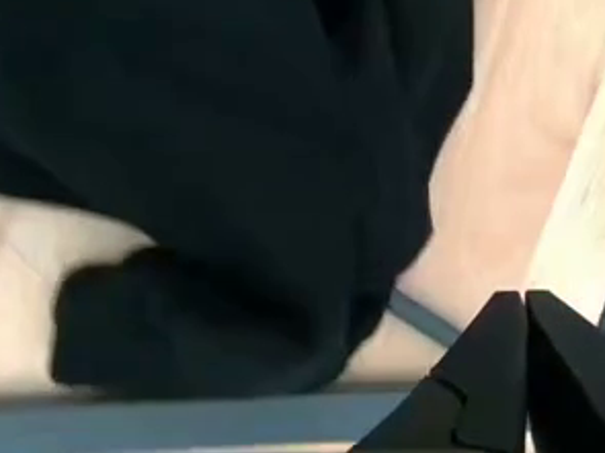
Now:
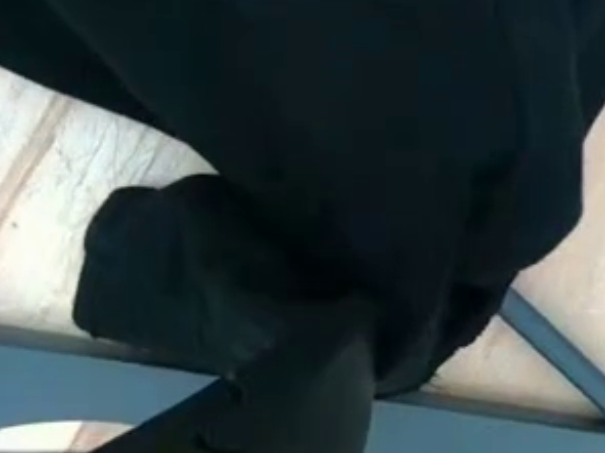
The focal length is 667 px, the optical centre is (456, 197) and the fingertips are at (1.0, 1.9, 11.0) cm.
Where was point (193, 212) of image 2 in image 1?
[150, 279]
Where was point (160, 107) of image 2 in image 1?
[105, 205]
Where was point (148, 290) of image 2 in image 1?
[118, 344]
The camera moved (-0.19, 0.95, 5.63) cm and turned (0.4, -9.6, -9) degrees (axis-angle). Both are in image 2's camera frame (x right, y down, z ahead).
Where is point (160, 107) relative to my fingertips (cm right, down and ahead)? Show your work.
Same point in image 1: (105, 205)
Lens distortion: small
With the camera's turn undone = (105, 205) rotated by (-0.4, 9.6, 9) degrees = (239, 166)
Shift in x = 239 - 160 = 79 px
Pixels from centre = 239 - 456 = -217 px
Depth = (focal length * move right - pixels from centre * move ahead) / shift = (667 * (-0.19) - (-217) * 5.63) / 79 = (-126.73 - (-1221.71)) / 79 = 1094.98 / 79 = 13.9 cm
Right of the camera = (x - centre x) * depth / focal length = (160 - 456) * 13.9 / 667 = -6.2 cm
Down from the camera = (y - centre y) * depth / focal length = (107 - 197) * 13.9 / 667 = -1.9 cm
From the fingertips = (right, down, depth) - fingertips = (-6.2, -1.9, 13.9) - (1.0, 1.9, 11.0) = (-7.2, -3.8, 2.9) cm
Between the fingers? no
